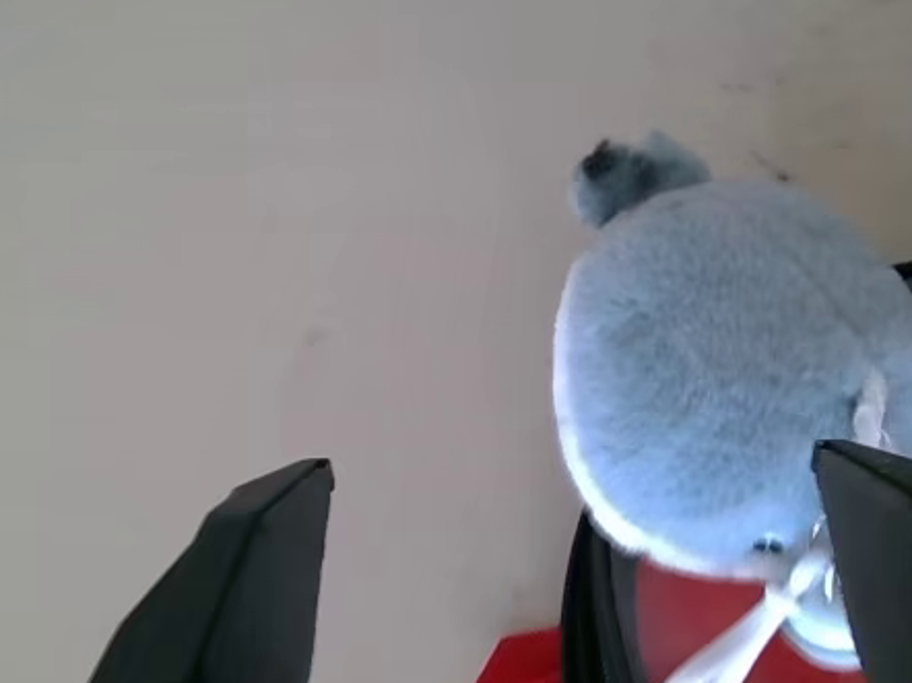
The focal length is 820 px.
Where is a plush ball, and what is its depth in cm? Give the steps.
Location: (733, 333)
Endpoints: (731, 576), (781, 183)
Apparent span = √((781 − 731)² + (576 − 183)²) = 396 px
Actual span ≈ 8.1 cm
Distance from the camera = focal length × actual span / apparent span = 820 × 8.1 / 396 = 16.8 cm
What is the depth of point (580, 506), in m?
0.23
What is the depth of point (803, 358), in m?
0.15
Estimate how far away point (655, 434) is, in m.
0.15
